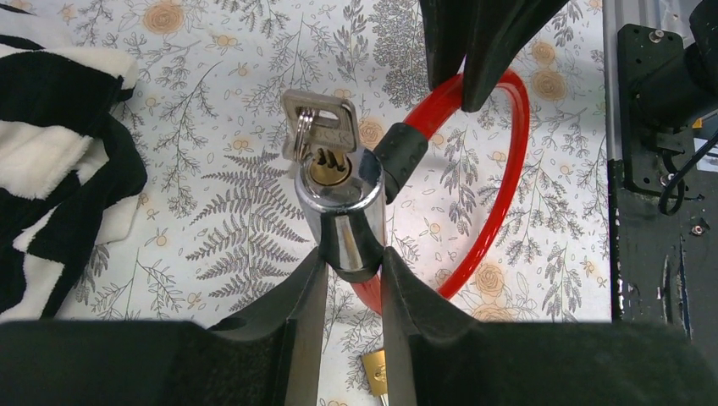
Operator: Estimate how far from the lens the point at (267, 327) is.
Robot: 2.7 in
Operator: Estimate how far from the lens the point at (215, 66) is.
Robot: 14.0 in
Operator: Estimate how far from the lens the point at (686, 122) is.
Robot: 13.8 in
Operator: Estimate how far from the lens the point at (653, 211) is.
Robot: 13.8 in
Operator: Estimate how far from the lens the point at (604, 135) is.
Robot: 14.7 in
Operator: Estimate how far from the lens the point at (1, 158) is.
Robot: 9.8 in
